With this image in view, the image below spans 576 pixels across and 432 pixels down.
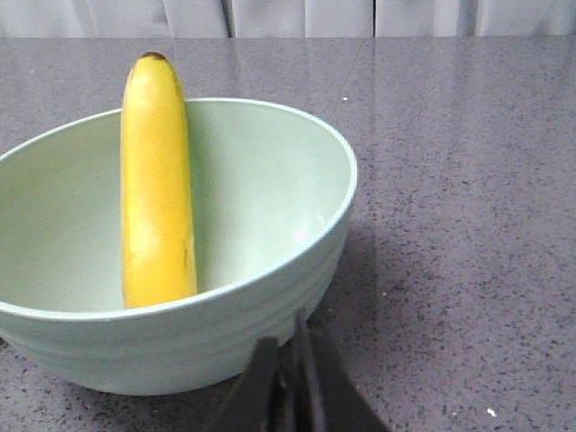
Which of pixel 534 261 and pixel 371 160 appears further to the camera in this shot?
pixel 371 160

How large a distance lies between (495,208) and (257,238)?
0.17m

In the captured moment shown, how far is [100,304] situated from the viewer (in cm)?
33.3

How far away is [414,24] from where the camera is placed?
74.1 cm

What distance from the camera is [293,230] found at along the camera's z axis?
1.162 ft

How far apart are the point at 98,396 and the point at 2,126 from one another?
409 mm

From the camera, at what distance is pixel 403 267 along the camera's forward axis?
0.36 metres

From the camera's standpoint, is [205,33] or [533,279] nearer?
[533,279]

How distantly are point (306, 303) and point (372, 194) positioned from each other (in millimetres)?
200

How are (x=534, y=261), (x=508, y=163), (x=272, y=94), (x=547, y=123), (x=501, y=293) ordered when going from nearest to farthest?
(x=501, y=293)
(x=534, y=261)
(x=508, y=163)
(x=547, y=123)
(x=272, y=94)

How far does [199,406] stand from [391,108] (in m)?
0.37

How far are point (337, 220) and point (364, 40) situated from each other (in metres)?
0.56

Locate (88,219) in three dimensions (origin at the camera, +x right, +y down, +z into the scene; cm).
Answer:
(-12.2, 0.2, 35.6)

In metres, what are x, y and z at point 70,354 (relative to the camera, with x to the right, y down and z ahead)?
(-0.085, 0.054, 0.225)

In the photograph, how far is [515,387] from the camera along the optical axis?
0.28m

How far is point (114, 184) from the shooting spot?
0.37 m

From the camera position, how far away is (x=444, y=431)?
267 millimetres

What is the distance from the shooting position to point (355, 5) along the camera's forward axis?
74.3cm

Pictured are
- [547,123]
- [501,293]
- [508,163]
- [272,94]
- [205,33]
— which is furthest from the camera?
[205,33]

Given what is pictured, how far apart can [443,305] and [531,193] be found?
14.1 centimetres

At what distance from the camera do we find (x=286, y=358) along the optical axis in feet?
0.33

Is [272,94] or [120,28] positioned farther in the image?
[120,28]

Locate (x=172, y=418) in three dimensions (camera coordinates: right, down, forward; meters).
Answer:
(-0.056, 0.099, 0.283)
